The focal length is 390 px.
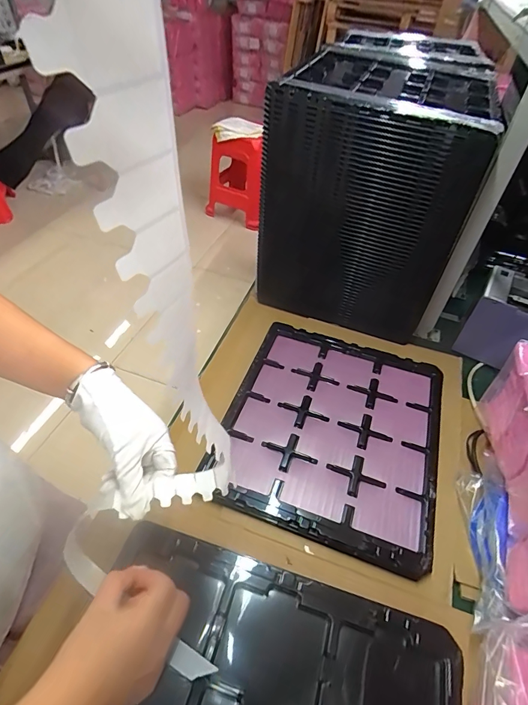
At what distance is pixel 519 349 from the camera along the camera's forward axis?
0.532m

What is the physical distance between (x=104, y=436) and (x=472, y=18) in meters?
2.040

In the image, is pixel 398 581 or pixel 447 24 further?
pixel 447 24

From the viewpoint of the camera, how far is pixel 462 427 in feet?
2.141

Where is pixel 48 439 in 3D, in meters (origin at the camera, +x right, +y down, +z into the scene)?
(-0.300, 0.121, 0.543)

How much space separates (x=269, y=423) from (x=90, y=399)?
319 mm

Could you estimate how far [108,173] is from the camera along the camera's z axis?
2503mm

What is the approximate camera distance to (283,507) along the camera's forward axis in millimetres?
540

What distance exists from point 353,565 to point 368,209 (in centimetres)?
55.1

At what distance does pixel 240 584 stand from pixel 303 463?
22.3 cm

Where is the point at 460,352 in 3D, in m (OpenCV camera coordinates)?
(0.395, 0.001, 0.785)

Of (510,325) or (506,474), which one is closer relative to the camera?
(506,474)

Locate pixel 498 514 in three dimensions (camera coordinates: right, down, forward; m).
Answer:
(0.300, 0.206, 0.498)

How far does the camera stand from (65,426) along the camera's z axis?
1.808 ft

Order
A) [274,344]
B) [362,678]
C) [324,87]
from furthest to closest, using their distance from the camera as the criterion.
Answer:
1. [274,344]
2. [324,87]
3. [362,678]

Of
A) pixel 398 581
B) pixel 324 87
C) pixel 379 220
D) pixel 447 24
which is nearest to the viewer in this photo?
pixel 398 581

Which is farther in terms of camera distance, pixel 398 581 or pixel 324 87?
pixel 324 87

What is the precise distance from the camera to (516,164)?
60.2 cm

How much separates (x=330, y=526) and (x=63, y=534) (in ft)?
1.154

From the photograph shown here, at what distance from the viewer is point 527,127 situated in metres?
0.564

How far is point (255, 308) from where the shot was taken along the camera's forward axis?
0.859m

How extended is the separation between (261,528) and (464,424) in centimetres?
38.3

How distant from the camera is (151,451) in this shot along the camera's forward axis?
39.0 cm
